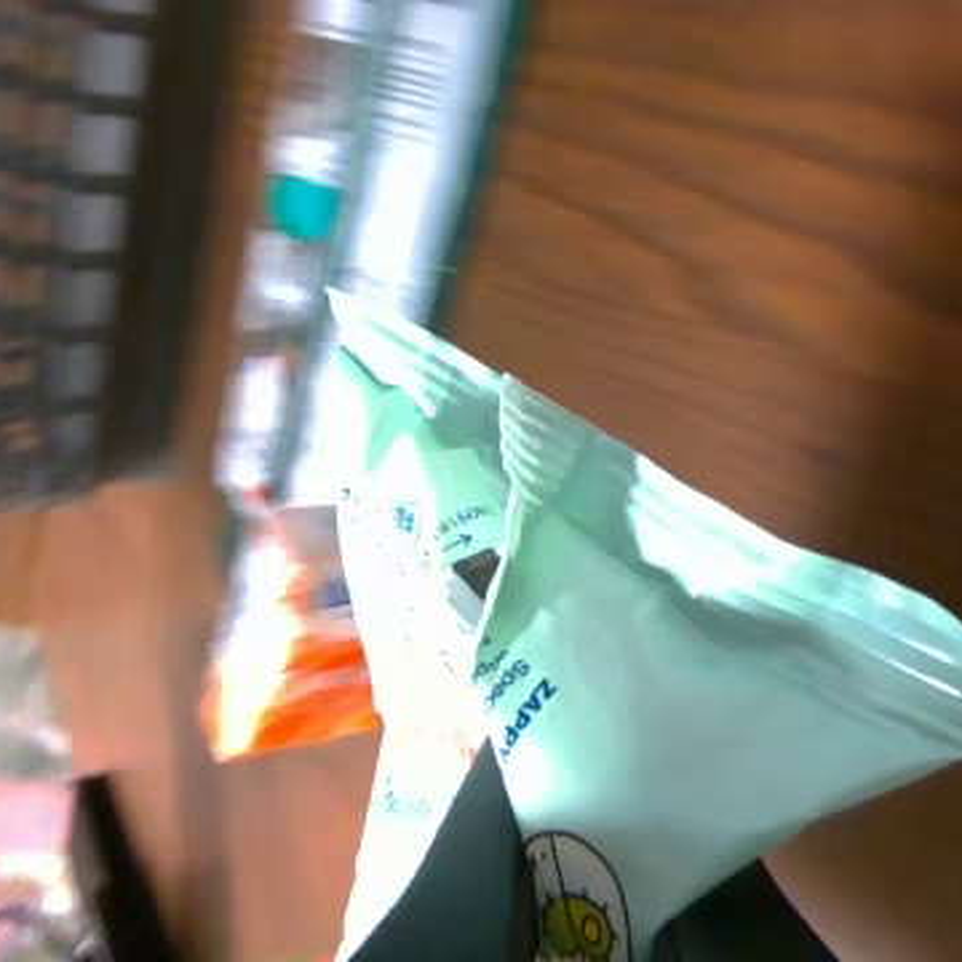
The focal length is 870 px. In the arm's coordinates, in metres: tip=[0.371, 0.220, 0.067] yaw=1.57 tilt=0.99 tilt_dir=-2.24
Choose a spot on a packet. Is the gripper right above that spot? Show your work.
Packet: pixel (725, 685)
Going straight down, the gripper lands at: (924, 723)
Gap right in the image ~ 0.025 m (measured in the arm's xy plane; from this camera angle, the point appears left of the landing spot)
Gap up in the image ~ 0.015 m
Image right, in the arm's axes = (cos(yaw), sin(yaw)) = (cos(1.57), sin(1.57)) = (0.001, 1.000)
Image up, in the arm's axes = (-sin(yaw), cos(yaw)) = (-1.000, 0.001)
Move = gap right * image right + gap up * image up = 0.025 * (0.001, 1.000) + 0.015 * (-1.000, 0.001) = (-0.015, 0.025) m
New position = tip + move = (0.371, 0.220) + (-0.015, 0.025) = (0.356, 0.245) m
Distance to move = sqrt((-0.015)**2 + 0.025**2) = 0.029 m
Lined up (within 0.02 m)? 0.029 >= 0.02, so no
